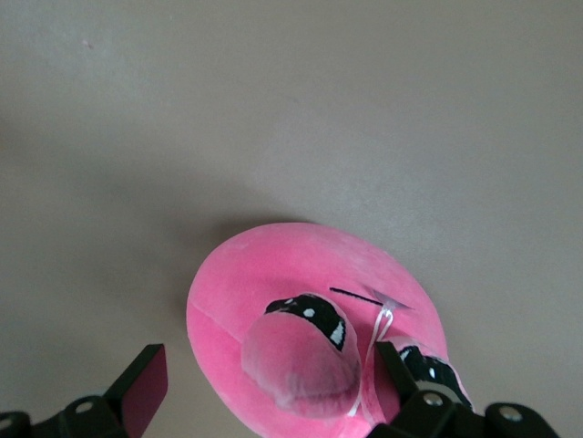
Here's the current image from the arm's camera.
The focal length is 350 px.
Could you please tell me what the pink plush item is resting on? A plain greyish surface
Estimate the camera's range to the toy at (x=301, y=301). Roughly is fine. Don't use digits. Seventeen centimetres
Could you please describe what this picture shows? A pink plush toy with black and white eye details lies on a plain greyish surface, with the dark jaws of a gripper visible at the bottom edge.
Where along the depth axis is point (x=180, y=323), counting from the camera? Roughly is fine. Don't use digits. Thirty-two centimetres
